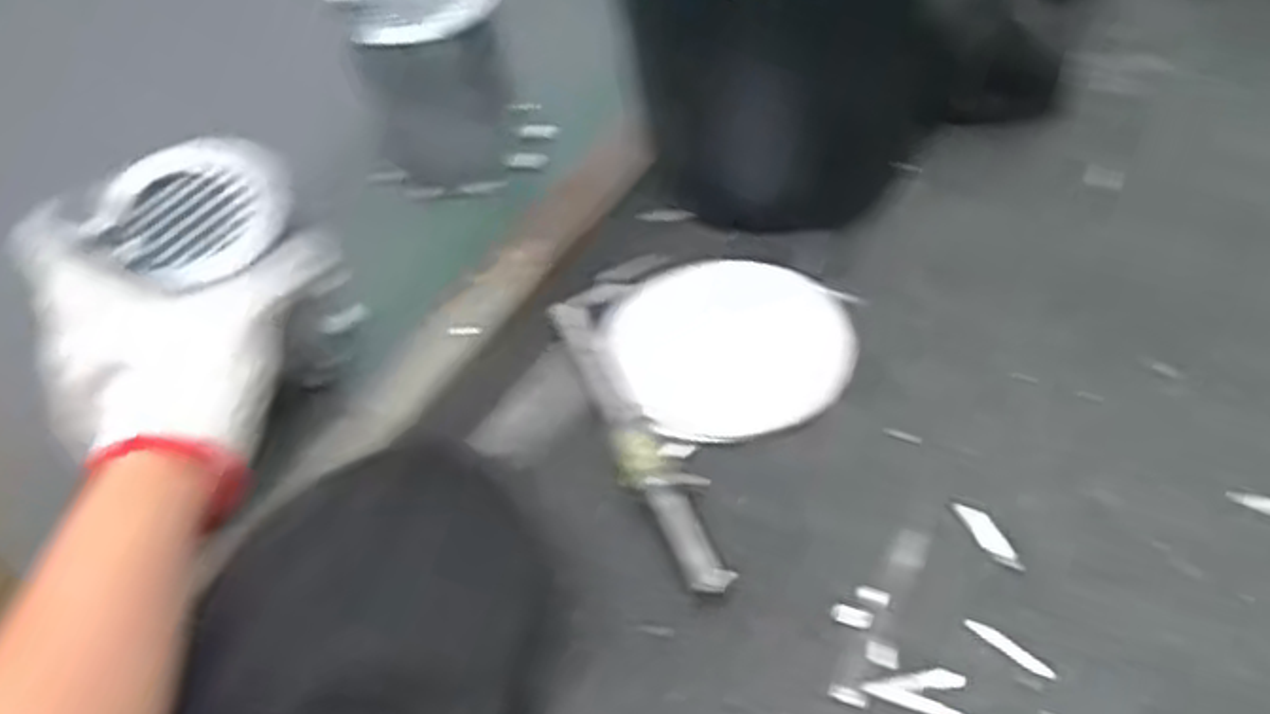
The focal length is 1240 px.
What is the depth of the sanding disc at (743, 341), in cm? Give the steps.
Edges: (602, 348), (858, 348)
Real span ≈ 13.5 cm
Span in pixels = 858 - 602 = 256 px
Depth = focal length · real span / span in pixels = 1240 · 13.5 / 256 = 65.4 cm
